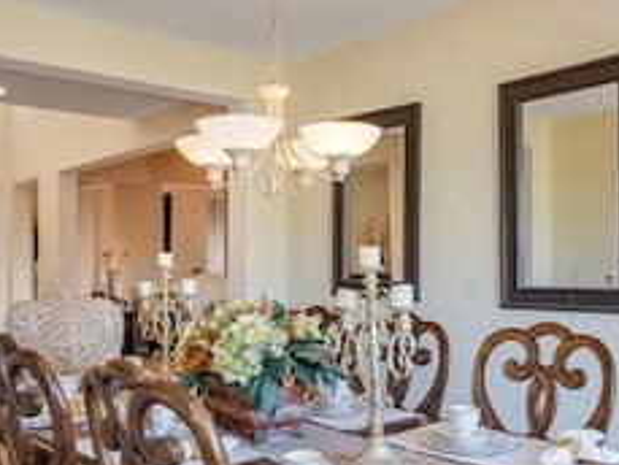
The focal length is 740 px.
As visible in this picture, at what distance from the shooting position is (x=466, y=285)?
3.94 m

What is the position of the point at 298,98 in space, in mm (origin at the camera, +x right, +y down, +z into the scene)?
(-61, -922, 5231)

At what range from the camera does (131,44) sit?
455cm

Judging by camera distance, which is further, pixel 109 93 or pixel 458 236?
pixel 109 93

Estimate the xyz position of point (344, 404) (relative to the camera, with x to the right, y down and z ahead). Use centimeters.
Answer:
(13, 60, 253)

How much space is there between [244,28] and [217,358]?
9.91ft

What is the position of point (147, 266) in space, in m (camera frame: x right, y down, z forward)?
(-2.25, 0.50, 10.51)

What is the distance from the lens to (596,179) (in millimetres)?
3343

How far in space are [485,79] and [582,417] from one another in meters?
1.78

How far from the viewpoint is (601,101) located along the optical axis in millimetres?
3339

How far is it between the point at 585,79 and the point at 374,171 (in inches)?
57.7

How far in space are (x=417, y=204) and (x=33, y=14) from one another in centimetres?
235

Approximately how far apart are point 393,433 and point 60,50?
3.08 metres

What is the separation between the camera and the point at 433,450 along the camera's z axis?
200 cm

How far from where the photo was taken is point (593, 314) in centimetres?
330

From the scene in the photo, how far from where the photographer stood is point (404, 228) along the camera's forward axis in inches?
169

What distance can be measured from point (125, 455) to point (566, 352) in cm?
157

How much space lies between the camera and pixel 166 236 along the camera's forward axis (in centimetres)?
1048

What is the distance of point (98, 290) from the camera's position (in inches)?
370

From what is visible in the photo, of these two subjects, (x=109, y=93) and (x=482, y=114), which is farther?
(x=109, y=93)
